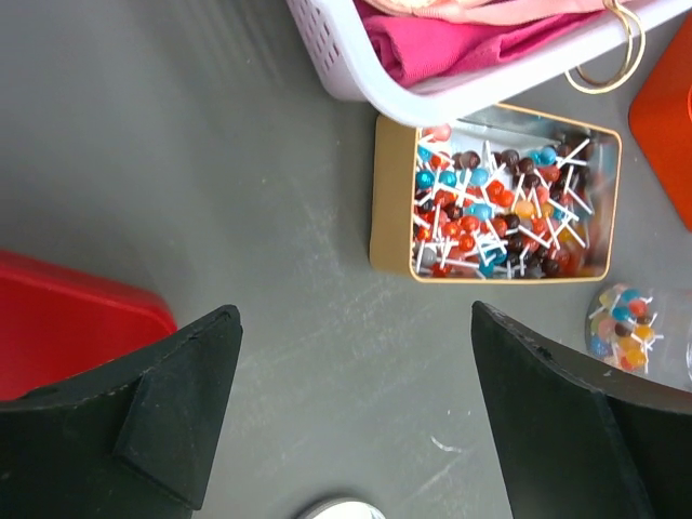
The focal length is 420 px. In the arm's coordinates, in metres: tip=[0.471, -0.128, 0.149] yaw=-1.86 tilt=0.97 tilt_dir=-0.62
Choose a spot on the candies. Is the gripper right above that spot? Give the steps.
Candies: pixel (487, 211)
Where the gripper would land: (269, 295)
Gap right in the image ~ 0.160 m
Gap up in the image ~ 0.059 m
Image right, in the arm's axes = (cos(yaw), sin(yaw)) = (cos(-1.86), sin(-1.86)) = (-0.285, -0.958)
Image up, in the arm's axes = (-sin(yaw), cos(yaw)) = (0.958, -0.285)
Move = gap right * image right + gap up * image up = 0.160 * (-0.285, -0.958) + 0.059 * (0.958, -0.285) = (0.011, -0.170) m
Goal = tip + move = (0.471, -0.128) + (0.011, -0.170) = (0.482, -0.298) m
Distance to move = sqrt(0.011**2 + (-0.170)**2) = 0.170 m
Lined up (within 0.02 m)? 0.170 >= 0.02, so no
